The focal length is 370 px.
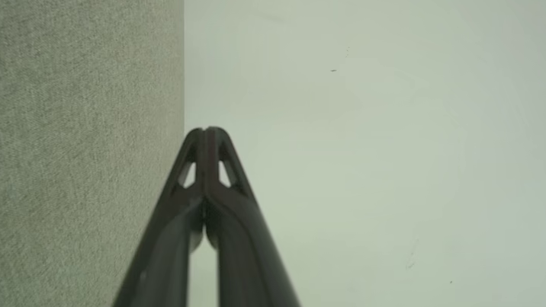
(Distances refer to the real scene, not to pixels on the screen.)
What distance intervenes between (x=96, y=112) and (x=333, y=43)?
47.4 centimetres

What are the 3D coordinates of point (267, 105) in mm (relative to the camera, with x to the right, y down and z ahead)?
(-11, -84, 659)

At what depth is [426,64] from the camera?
1.950 ft

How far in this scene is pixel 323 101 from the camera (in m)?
0.637

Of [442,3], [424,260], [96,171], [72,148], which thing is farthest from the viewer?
[424,260]

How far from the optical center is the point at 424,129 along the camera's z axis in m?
0.639

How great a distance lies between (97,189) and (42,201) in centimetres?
5.6

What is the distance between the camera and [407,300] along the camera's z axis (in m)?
0.807

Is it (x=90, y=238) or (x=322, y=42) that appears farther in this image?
(x=322, y=42)

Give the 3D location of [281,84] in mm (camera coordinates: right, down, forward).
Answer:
(14, -118, 646)

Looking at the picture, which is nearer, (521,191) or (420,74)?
(420,74)

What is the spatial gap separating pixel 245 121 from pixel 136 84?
42.4cm

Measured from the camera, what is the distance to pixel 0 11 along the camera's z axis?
115 mm

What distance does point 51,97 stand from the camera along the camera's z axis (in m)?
0.153

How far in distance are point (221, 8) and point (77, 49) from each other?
1.484ft

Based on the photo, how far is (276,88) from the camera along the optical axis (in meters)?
0.646

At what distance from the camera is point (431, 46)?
0.583m

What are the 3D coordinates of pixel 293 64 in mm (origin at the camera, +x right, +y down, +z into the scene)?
(33, -148, 625)

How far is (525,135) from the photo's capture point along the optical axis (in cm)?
64.6

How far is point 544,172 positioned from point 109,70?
0.715m

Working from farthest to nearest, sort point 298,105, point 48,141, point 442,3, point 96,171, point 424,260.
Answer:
point 424,260 → point 298,105 → point 442,3 → point 96,171 → point 48,141

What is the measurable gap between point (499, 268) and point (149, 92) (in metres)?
0.745
